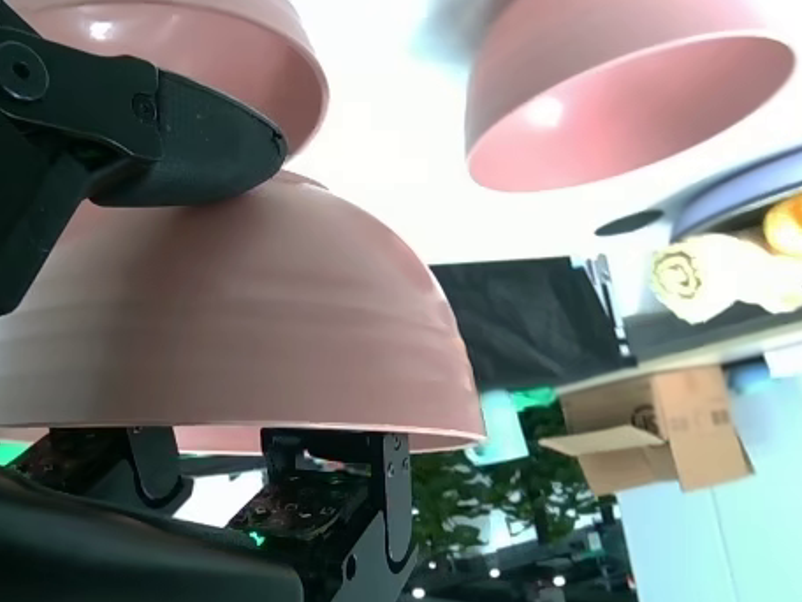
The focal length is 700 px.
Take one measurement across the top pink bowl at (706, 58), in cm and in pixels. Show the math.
Actual span ≈ 10.4 cm
Edges: (472, 74), (790, 74)
Span in pixels = 790 - 472 = 318 px
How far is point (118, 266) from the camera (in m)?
0.115
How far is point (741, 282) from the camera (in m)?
0.539
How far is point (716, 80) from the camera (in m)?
0.257
